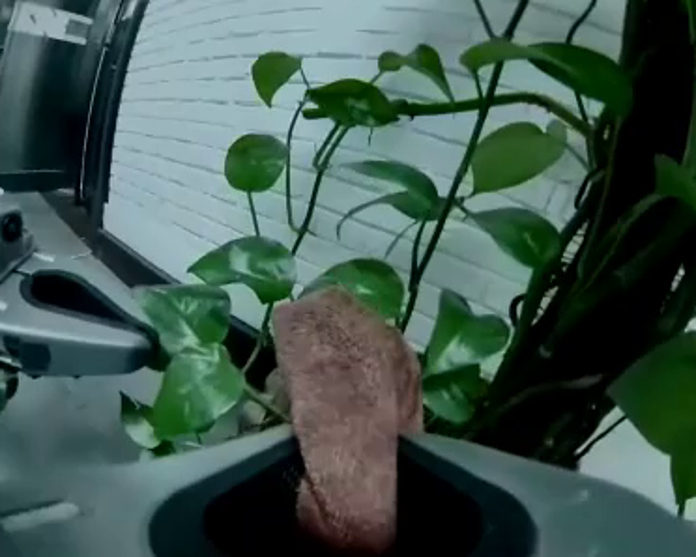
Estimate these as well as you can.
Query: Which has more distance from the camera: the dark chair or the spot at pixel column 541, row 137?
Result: There isn't a dark chair in this view.
Query: Does this frame include the cloth? (Y/N)
Result: Y
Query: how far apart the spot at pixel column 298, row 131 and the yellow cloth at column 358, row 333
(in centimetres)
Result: I don't see any yellow cloth in this image.
